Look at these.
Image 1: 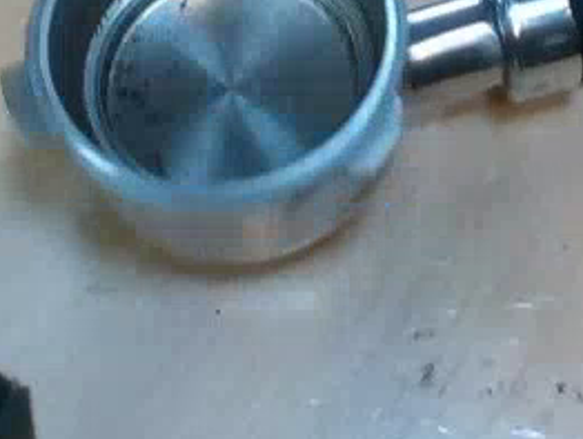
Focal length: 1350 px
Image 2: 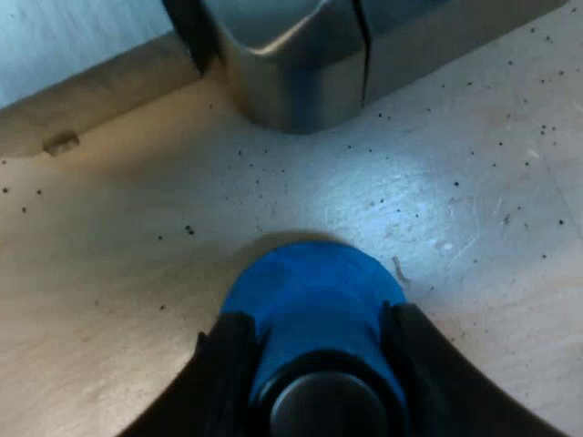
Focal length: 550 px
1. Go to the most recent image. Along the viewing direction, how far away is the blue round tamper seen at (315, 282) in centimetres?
13.0 centimetres.
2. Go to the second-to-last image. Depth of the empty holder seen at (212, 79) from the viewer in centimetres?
22.2 centimetres.
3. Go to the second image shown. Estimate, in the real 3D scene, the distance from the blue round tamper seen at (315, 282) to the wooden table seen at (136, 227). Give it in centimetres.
5.1 centimetres.
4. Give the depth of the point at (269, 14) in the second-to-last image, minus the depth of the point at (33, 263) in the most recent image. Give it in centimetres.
7.7 centimetres.
